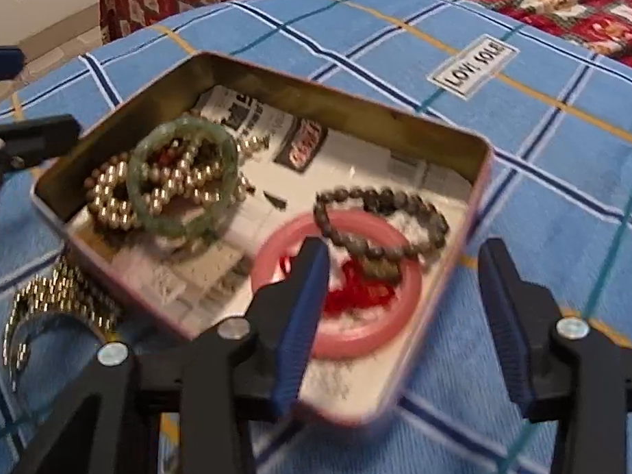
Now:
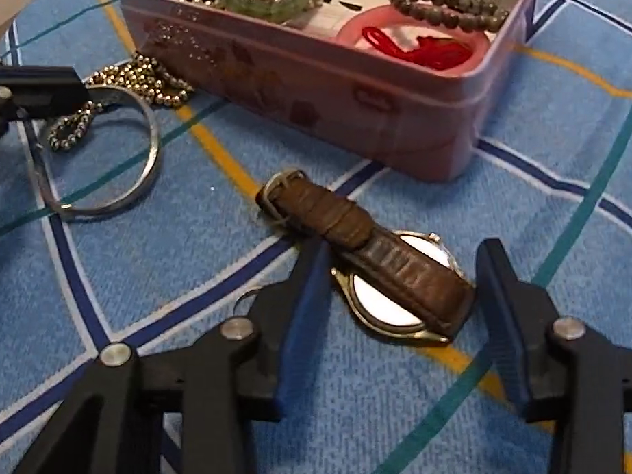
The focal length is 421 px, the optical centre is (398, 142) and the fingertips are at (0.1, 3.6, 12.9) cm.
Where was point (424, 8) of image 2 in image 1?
[349, 226]
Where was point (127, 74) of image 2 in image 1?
[56, 287]
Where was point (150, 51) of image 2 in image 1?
[74, 258]
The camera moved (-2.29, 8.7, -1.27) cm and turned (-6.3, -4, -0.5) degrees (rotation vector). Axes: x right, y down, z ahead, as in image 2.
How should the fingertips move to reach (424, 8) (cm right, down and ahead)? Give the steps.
Match in image 1: (349, 226)
Lens distortion: small
With the camera's turn undone = (349, 226) rotated by (6.3, 4, 0.5) degrees = (379, 178)
Disparity in y = 178 - 8 = 170 px
Pixels from centre = 178 - 142 = 36 px
Depth = (focal length * move down - pixels from centre * move ahead) / disparity = (421 * 8.7 - 36 * (-1.27)) / 170 = (3662.7 - (-45.72)) / 170 = 3708.42 / 170 = 21.8 cm
Right of the camera ~ 1.4 cm
Down from the camera ~ -7.2 cm
Offset = (right, down, depth) - fingertips = (1.4, -7.2, 21.8) - (0.1, 3.6, 12.9) = (1.3, -10.8, 8.9) cm
Between the fingers? no
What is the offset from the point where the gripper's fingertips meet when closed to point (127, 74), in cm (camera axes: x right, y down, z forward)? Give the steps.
Match in image 1: (56, 287)
Lens distortion: too large to triangulate
Estimated depth ~ 17.9 cm
Right of the camera ~ -13.7 cm
Down from the camera ~ -3.5 cm
Offset = (right, down, depth) - fingertips = (-13.7, -3.5, 17.9) - (0.1, 3.6, 12.9) = (-13.8, -7.1, 5.0) cm
Between the fingers? no
